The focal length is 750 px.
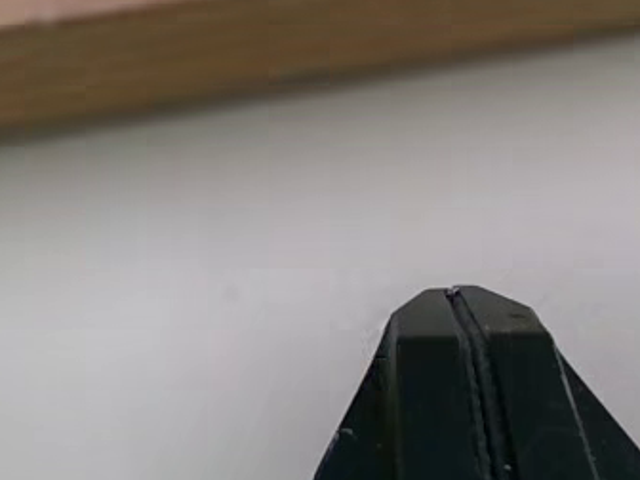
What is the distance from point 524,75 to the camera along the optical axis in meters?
0.125

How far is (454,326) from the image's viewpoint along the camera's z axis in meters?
0.076

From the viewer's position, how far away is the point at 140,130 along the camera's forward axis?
12.1 cm

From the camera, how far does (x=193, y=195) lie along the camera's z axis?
11.6 cm

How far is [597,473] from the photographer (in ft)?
0.202

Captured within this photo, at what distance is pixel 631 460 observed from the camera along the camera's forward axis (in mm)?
64

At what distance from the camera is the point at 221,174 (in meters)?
0.118

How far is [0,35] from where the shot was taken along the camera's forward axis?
0.103 metres
